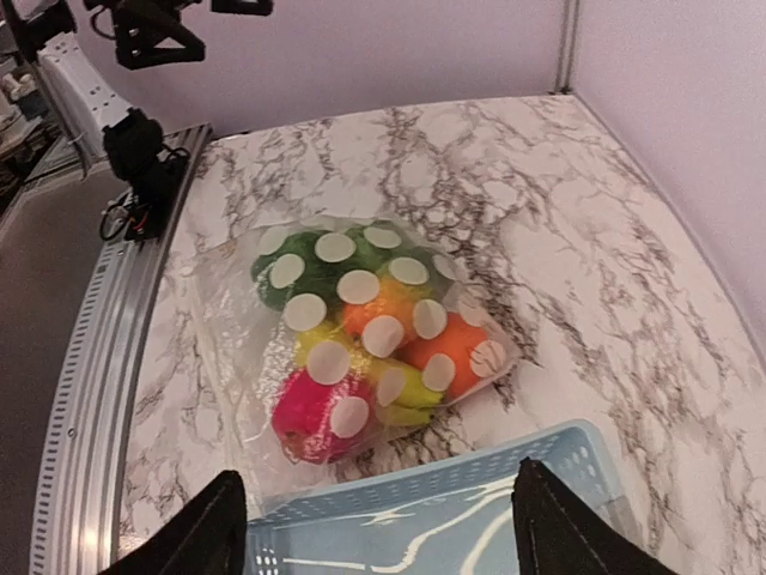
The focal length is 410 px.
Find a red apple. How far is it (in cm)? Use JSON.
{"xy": [320, 419], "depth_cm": 25.9}
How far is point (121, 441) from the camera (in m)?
0.361
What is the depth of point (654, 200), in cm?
48.3
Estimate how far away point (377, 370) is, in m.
0.277
